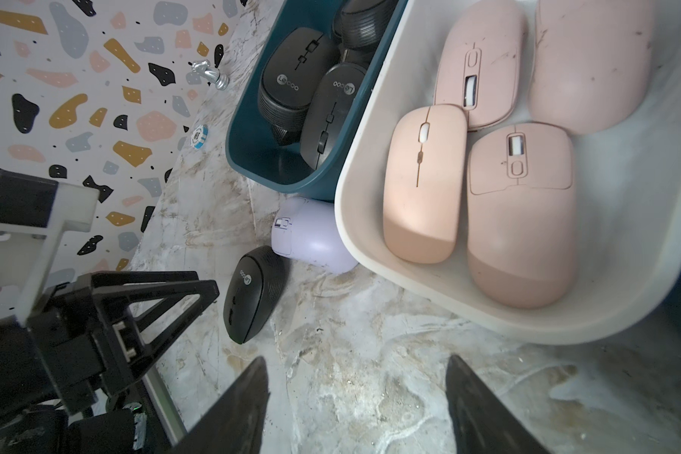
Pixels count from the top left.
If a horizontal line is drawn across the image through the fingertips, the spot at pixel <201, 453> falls below it.
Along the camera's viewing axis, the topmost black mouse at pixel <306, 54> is 9.3 in out.
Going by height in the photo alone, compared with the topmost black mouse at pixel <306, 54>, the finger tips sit lower.
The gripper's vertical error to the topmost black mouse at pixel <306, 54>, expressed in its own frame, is 4.5 in up.
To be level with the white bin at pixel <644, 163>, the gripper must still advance 3.0 in.
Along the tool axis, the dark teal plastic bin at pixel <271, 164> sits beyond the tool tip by 9.5 in.
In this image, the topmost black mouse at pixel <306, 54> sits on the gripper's left.
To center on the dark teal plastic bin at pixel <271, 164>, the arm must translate left.
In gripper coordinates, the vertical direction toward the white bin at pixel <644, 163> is up.
